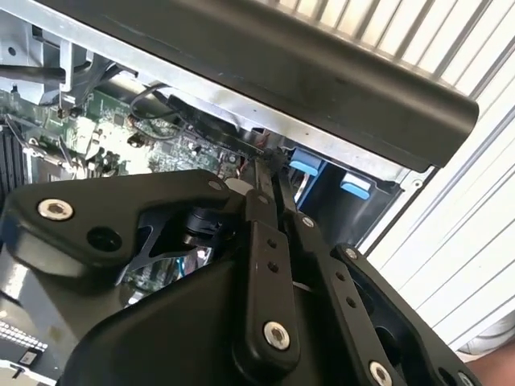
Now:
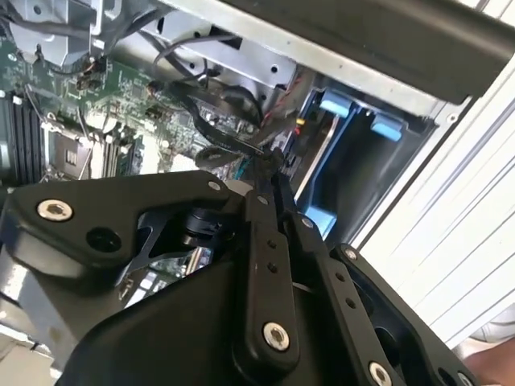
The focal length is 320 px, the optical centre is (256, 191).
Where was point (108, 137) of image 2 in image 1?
[90, 164]
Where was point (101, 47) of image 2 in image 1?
[72, 101]
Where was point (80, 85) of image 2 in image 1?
[62, 113]
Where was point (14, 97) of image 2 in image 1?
out of view
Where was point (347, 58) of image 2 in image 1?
[313, 126]
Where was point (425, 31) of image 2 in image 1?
[387, 105]
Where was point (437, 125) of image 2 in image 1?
[403, 190]
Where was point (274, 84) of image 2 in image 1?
[250, 127]
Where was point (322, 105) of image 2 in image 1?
[292, 164]
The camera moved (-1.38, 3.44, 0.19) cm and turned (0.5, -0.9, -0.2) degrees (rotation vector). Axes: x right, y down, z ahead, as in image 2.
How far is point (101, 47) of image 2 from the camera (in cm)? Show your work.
In image 1: (72, 101)
Lens distortion: small
Without the rotation = (72, 101) rotated by (-0.5, 0.9, 0.2) degrees = (79, 104)
Parallax in y = 104 - 47 = 57 px
Pixels from centre = 104 - 191 = -87 px
Depth = (focal length × move down - pixels from centre × move ahead) / parallax = (320 × 3.44 - (-87) × 0.19) / 57 = (1100.8 - (-16.53)) / 57 = 1117.33 / 57 = 19.6 cm
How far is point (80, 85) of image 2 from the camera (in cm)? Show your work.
In image 1: (62, 113)
Lens distortion: small
Without the rotation = (62, 113) rotated by (-0.5, 0.9, 0.2) degrees = (69, 116)
Parallax in y = 116 - 85 = 31 px
Pixels from centre = 116 - 191 = -75 px
Depth = (focal length × move down - pixels from centre × move ahead) / parallax = (320 × 3.44 - (-75) × 0.19) / 31 = (1100.8 - (-14.25)) / 31 = 1115.05 / 31 = 36.0 cm
